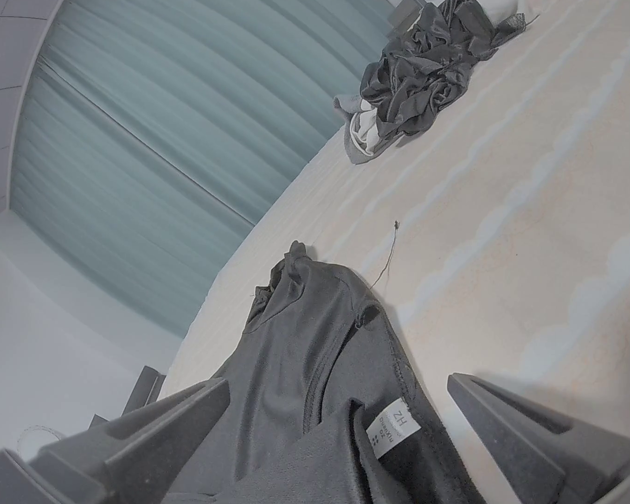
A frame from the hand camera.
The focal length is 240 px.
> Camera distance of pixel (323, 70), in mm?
approximately 1291 mm
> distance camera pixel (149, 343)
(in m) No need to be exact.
approximately 2.06 m
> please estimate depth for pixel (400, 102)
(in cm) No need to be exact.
approximately 29 cm
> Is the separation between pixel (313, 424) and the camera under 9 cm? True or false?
false
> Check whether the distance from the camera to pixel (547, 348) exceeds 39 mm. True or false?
true
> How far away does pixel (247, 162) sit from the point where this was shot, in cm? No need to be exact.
approximately 156 cm
